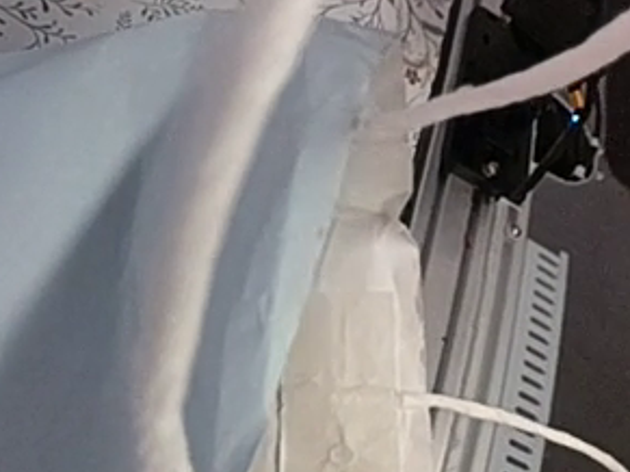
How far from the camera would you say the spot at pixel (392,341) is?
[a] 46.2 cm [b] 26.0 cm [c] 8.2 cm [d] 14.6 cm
b

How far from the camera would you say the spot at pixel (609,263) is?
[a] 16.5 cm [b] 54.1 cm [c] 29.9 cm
b

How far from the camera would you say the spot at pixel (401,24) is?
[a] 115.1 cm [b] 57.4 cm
b

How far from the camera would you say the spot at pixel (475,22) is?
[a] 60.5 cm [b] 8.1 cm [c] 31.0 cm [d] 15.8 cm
a

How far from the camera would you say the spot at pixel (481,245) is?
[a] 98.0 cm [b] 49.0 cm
b

